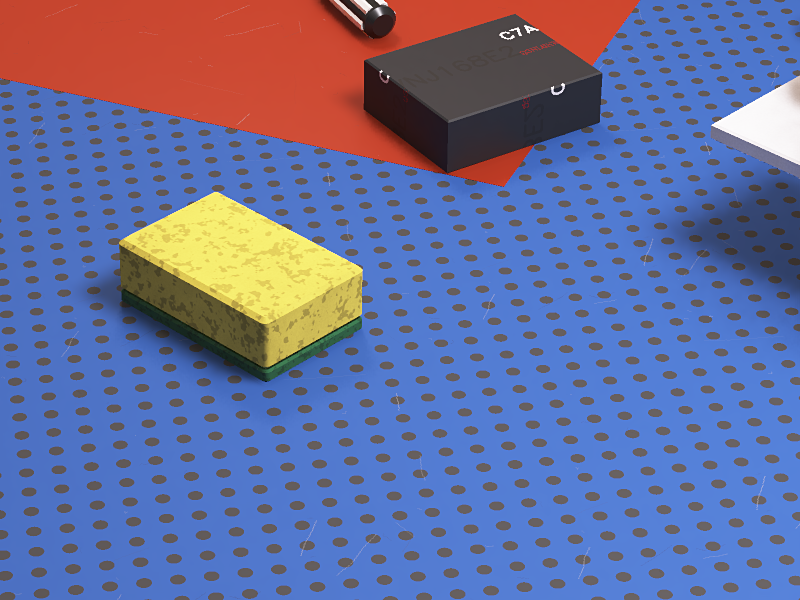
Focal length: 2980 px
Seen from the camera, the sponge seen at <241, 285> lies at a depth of 1.22 meters.
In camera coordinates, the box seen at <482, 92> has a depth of 1.37 meters.
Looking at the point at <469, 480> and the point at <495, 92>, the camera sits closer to the point at <469, 480>.
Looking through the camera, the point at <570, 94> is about 1.38 meters away.
